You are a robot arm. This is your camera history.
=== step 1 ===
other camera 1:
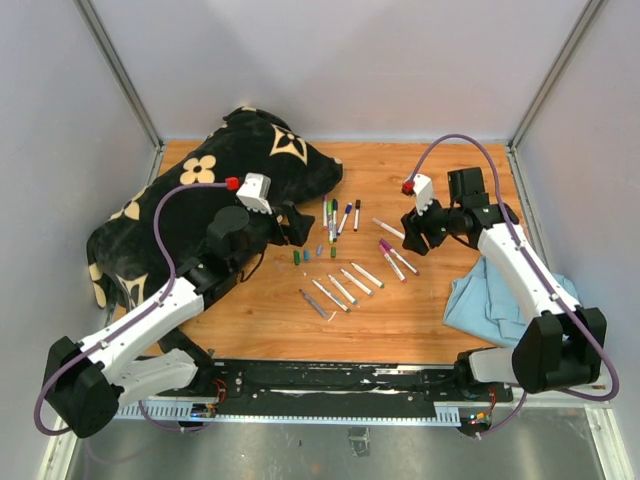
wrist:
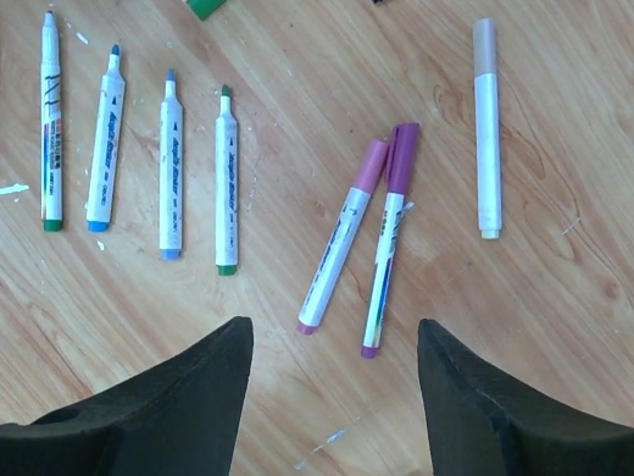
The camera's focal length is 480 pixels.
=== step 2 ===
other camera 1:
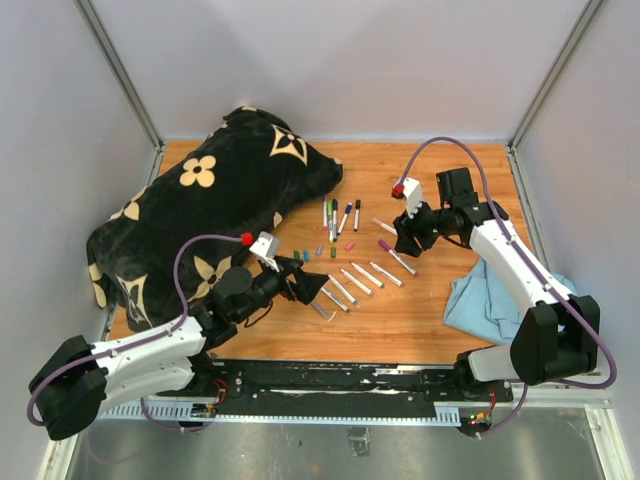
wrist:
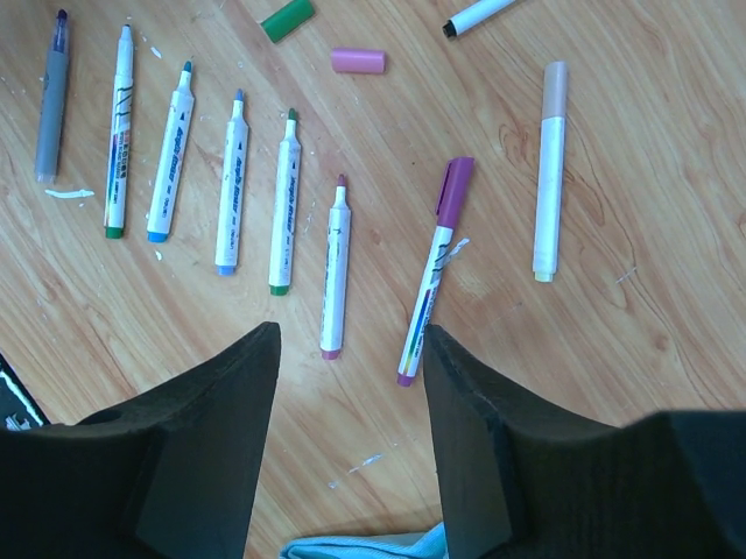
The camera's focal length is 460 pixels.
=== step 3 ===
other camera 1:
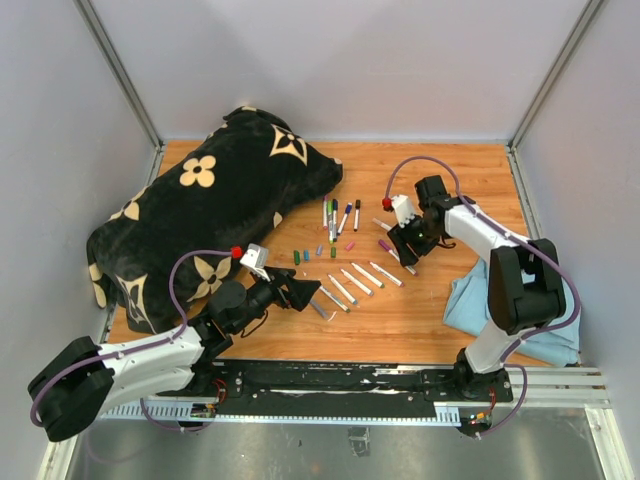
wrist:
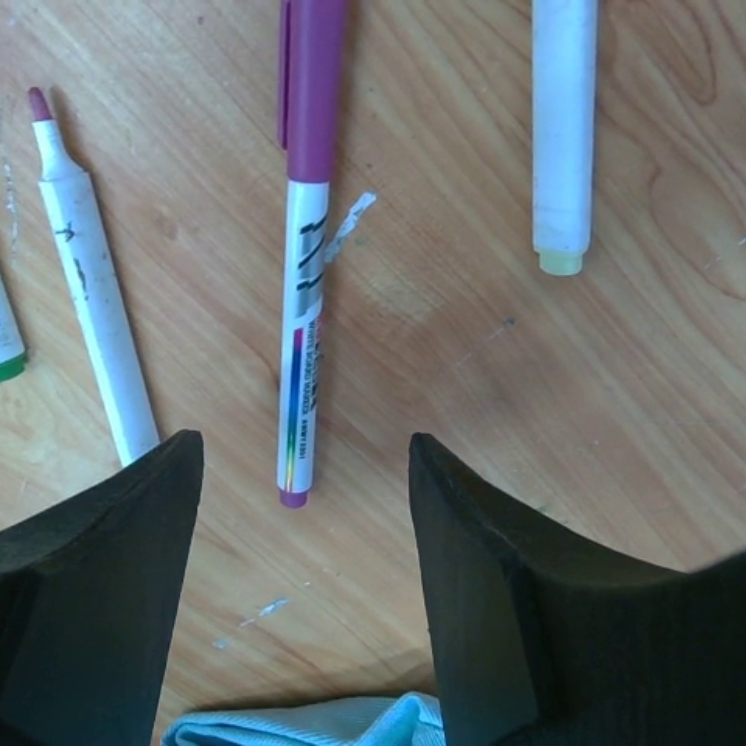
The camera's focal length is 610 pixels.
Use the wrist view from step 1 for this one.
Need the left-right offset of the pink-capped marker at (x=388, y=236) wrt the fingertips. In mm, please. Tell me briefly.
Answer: 26 millimetres to the right, more or less.
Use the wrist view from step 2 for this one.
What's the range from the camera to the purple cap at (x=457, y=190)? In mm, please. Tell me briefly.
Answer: Estimated at 261 millimetres.
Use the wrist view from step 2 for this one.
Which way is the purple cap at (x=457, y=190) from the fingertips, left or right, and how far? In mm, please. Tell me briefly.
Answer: 57 millimetres to the right, roughly.
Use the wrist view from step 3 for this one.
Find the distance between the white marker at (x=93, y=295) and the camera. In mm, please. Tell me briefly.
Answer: The camera is 161 millimetres from the white marker at (x=93, y=295).
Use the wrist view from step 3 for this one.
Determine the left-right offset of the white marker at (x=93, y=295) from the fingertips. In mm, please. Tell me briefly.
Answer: About 57 millimetres to the left.
